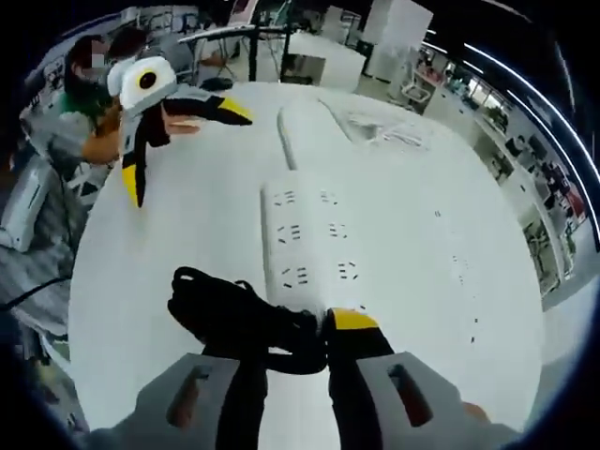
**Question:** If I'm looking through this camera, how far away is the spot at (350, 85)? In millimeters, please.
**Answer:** 1605 millimeters

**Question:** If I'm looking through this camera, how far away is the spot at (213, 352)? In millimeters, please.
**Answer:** 65 millimeters

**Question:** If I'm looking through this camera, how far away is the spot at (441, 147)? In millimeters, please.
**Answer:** 439 millimeters

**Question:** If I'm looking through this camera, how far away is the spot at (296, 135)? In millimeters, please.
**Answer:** 329 millimeters

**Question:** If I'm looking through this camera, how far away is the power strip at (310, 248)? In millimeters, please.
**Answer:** 187 millimeters

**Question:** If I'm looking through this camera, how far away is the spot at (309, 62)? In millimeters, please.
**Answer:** 1416 millimeters

